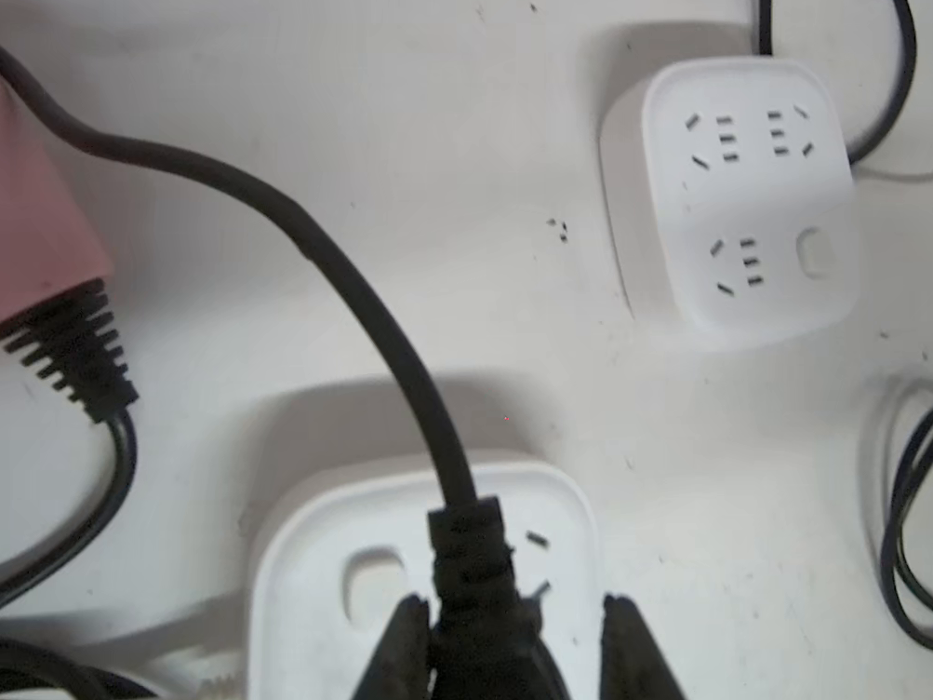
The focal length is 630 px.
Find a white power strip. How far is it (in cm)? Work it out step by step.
Position in the image: (730, 188)
Edges: (705, 60), (759, 345)
Apparent size = sqrt((759 - 705)^2 + (345 - 60)^2) = 290 px
Real size ≈ 9.6 cm
Distance from the camera = focal length * real size / apparent size = 630 * 9.6 / 290 = 20.9 cm
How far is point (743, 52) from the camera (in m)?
0.271
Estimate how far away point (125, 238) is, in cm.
17.0
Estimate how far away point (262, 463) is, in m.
0.178
